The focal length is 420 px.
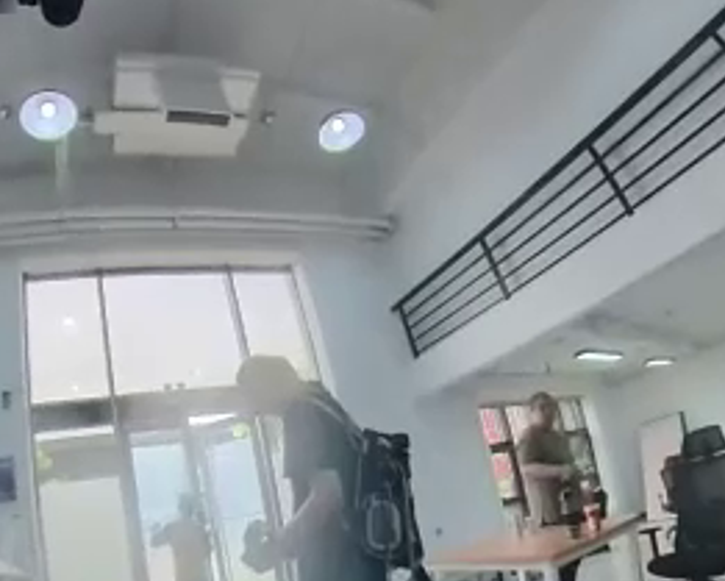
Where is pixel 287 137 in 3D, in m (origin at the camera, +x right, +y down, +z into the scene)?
(-1.032, -2.422, 6.947)

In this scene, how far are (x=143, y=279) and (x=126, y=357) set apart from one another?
135.5 centimetres

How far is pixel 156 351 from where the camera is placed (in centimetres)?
535.9

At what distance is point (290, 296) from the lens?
7.190m

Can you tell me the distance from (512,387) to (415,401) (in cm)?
252.2

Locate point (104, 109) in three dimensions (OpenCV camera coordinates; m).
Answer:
(-2.872, -2.486, 4.725)

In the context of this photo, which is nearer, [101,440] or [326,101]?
[101,440]

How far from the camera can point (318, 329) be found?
6.618 m

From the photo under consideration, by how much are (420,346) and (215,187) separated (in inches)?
159.80

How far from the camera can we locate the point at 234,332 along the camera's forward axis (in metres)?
6.254

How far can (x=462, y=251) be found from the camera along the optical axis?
258.25 inches

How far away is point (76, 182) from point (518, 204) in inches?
228.10

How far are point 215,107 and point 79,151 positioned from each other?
2173 millimetres

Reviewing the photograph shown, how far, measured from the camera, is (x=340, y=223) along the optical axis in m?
7.381

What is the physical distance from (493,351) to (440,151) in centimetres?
297.3

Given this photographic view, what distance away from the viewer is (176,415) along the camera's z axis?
197.87 inches

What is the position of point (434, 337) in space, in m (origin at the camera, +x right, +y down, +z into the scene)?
(1.136, 0.705, 7.108)

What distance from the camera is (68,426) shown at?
13.382ft

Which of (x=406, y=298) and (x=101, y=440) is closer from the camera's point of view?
(x=101, y=440)

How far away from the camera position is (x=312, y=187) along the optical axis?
7.622 m
